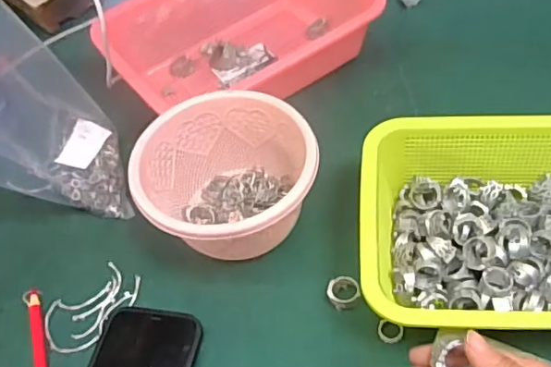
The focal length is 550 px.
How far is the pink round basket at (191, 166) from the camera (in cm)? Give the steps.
Edge pixels: (127, 176), (316, 176)
Real size ≈ 16.7 cm
Apparent size = 316 − 127 = 189 px
Distance from the camera = focal length × real size ÷ apparent size = 550 × 16.7 ÷ 189 = 48.6 cm
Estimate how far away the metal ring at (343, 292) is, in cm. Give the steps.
Edge pixels: (325, 293), (361, 293)
Real size ≈ 3.0 cm
Apparent size = 361 − 325 = 36 px
Distance from the camera = focal length × real size ÷ apparent size = 550 × 3.0 ÷ 36 = 45.8 cm
